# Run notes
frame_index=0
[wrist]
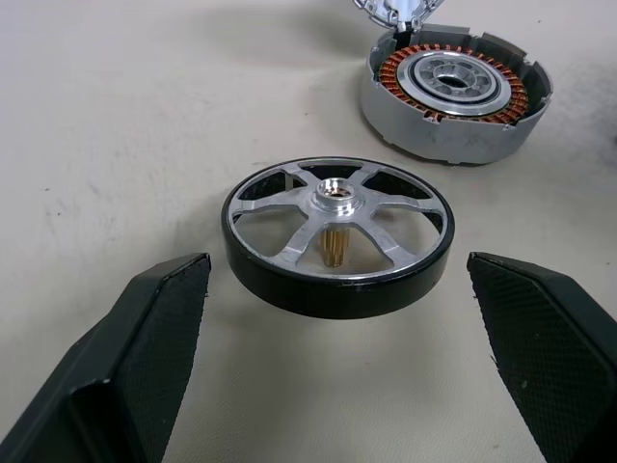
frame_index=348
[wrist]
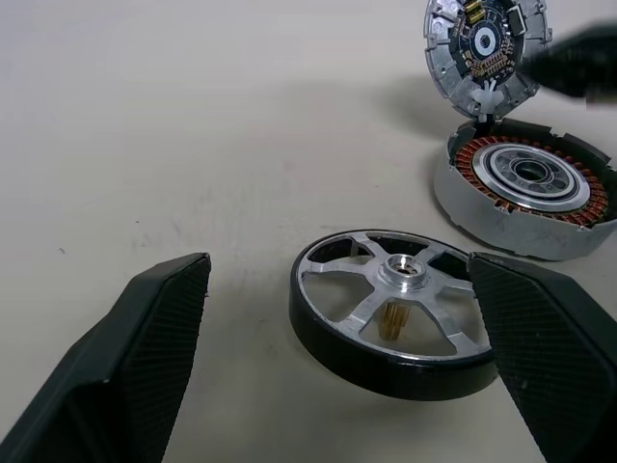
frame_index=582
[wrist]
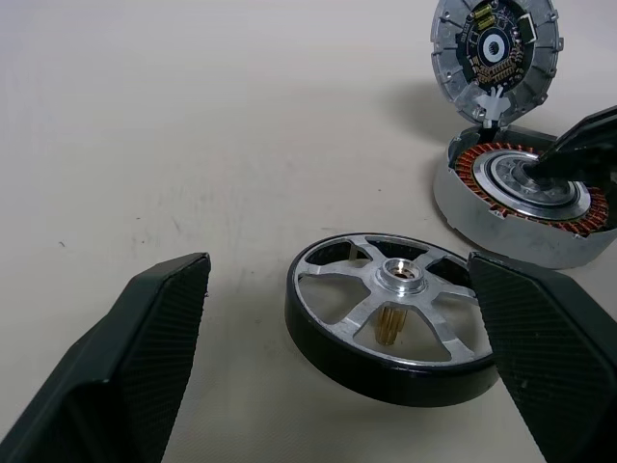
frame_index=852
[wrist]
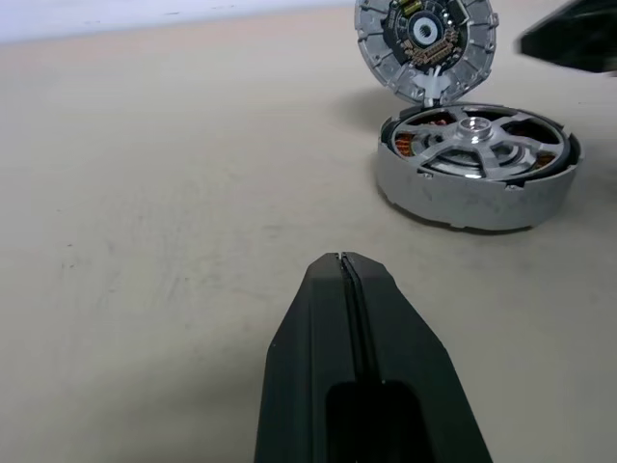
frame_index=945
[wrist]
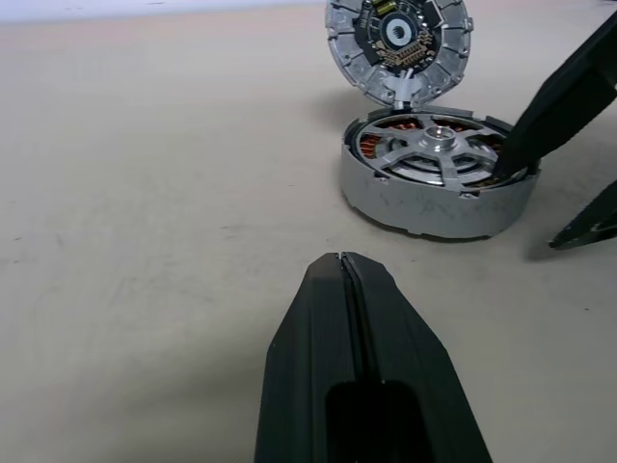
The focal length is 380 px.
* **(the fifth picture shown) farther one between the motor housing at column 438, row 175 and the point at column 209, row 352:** The motor housing at column 438, row 175.
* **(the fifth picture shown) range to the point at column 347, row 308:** 0.07 metres.
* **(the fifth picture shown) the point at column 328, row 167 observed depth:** 0.22 metres.
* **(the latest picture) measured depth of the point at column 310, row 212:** 0.19 metres.
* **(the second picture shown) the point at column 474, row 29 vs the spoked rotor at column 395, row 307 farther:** The point at column 474, row 29.
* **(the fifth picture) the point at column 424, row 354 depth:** 0.06 metres.
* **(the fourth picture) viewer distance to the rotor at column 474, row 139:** 0.18 metres.
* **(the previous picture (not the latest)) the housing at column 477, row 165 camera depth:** 0.17 metres.
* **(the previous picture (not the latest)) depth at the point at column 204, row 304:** 0.15 metres.
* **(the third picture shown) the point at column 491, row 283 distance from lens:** 0.09 metres.
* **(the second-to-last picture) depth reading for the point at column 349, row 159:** 0.23 metres.
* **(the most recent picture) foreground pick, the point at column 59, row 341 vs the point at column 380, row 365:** The point at column 380, row 365.
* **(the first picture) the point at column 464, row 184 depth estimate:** 0.18 metres.
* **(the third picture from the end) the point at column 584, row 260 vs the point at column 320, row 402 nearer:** The point at column 320, row 402.
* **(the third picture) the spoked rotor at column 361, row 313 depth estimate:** 0.13 metres.
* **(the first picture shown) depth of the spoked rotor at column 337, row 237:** 0.14 metres.
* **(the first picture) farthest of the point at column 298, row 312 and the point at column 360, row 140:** The point at column 360, row 140.
